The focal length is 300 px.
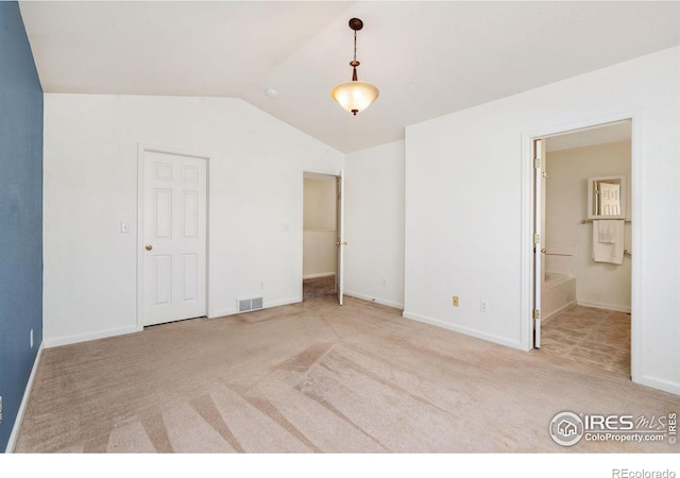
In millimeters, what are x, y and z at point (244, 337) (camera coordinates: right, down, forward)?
(-1012, 1046, 3191)

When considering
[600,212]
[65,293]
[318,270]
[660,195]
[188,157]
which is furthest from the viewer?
[318,270]

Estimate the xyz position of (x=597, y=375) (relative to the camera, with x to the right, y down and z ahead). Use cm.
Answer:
(206, 109, 239)

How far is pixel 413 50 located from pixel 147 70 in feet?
8.02

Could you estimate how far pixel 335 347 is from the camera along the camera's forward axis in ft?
9.53

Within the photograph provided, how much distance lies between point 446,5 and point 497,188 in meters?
1.70

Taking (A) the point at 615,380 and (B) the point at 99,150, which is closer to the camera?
(A) the point at 615,380

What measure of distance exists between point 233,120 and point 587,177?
527 cm

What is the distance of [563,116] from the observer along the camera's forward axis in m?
2.63

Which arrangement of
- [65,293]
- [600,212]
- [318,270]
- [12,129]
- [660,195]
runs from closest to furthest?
1. [12,129]
2. [660,195]
3. [65,293]
4. [600,212]
5. [318,270]

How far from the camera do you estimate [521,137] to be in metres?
2.89

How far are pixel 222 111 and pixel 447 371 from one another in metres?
3.92

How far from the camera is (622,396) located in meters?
2.09

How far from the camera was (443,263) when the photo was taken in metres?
3.56

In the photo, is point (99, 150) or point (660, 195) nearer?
point (660, 195)

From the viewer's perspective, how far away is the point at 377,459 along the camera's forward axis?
144cm

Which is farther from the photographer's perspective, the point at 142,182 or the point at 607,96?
the point at 142,182

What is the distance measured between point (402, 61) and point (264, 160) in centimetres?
228

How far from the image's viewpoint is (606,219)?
4.40 meters

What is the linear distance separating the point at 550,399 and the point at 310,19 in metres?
3.38

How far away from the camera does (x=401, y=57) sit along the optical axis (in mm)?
2756

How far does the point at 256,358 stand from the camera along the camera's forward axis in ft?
8.74

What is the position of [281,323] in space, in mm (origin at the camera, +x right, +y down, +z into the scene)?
(-720, 1031, 3658)
